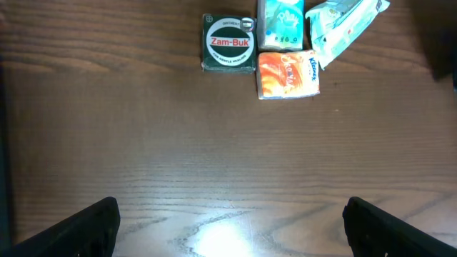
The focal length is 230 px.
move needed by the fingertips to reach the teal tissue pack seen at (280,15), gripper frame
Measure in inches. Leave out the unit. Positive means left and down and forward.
[-2.3, -2.9, 9.0]

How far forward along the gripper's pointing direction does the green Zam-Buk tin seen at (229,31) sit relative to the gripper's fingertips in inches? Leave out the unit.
8.7

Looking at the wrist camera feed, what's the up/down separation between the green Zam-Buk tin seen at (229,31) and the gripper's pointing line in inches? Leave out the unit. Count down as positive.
-2.2

